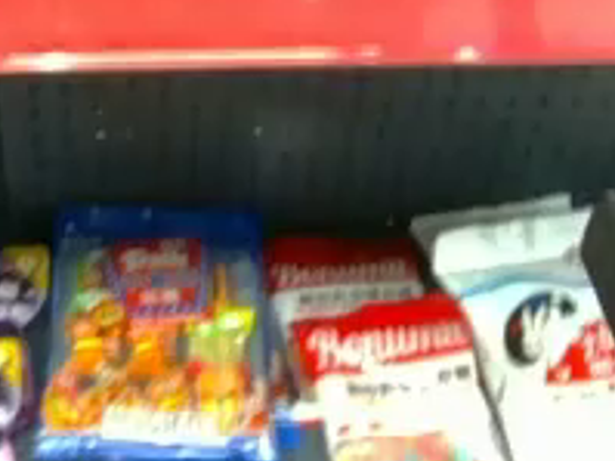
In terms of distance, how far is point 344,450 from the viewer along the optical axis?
0.678 metres

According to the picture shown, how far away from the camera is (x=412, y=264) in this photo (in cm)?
79.5

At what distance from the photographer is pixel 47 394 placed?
65.8cm

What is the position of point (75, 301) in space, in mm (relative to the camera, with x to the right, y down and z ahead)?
(-168, 52, 711)

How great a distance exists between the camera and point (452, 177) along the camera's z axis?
2.797ft

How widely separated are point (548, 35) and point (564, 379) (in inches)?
15.30

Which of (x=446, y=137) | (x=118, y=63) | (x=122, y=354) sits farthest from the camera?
(x=446, y=137)

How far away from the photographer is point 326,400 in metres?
0.691

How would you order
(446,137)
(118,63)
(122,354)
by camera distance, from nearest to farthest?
(118,63) → (122,354) → (446,137)

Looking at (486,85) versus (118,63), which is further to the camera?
(486,85)

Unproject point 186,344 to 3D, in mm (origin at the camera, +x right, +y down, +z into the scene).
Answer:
(-86, 81, 703)

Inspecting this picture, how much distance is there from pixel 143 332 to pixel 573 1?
408 millimetres

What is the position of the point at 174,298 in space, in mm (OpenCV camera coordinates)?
(-98, 50, 729)

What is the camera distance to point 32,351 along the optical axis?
70.4 cm

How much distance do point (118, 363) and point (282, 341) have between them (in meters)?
0.121

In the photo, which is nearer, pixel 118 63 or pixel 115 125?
pixel 118 63

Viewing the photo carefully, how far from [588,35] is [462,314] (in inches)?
14.87

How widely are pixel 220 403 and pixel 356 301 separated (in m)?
0.136

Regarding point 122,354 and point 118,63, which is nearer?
point 118,63

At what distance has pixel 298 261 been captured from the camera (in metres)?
0.805

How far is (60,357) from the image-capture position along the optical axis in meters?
0.678

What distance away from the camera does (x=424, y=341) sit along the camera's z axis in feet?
2.359

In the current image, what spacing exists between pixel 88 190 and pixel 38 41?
0.443 metres
